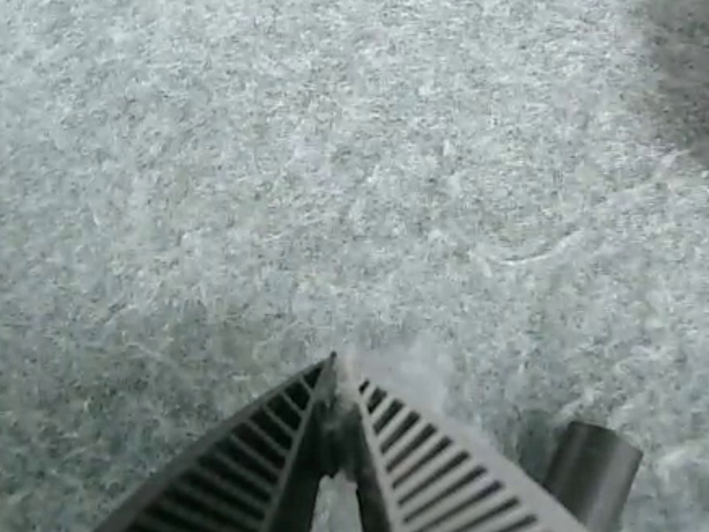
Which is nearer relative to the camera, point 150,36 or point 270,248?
point 270,248

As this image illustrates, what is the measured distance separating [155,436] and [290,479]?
0.086 m

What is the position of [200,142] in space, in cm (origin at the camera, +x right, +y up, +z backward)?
(-4.5, 3.6, -21.7)

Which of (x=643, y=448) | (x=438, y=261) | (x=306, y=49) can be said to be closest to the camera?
(x=643, y=448)

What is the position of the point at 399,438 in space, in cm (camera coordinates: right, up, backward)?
(0.7, -2.6, -11.1)

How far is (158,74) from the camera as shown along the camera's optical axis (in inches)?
9.03

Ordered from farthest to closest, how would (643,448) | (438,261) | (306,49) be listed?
1. (306,49)
2. (438,261)
3. (643,448)

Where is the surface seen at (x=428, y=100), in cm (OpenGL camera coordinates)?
(2.2, 5.0, -22.1)

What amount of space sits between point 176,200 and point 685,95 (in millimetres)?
153

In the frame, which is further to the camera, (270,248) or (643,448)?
(270,248)

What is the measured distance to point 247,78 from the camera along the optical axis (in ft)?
0.744

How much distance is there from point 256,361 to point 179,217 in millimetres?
49

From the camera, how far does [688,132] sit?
0.212 m

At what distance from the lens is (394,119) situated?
0.218 meters

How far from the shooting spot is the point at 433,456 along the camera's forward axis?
10.4 cm

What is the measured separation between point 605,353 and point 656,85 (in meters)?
0.089

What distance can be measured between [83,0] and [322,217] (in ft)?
0.378

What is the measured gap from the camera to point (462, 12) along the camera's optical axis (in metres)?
0.236

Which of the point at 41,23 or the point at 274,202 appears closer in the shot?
the point at 274,202

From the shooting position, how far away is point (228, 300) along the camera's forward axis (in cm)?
19.5

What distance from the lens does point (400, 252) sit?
0.199 metres

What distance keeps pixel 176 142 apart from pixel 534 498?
0.160 metres

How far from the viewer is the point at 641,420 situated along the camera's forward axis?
177 mm
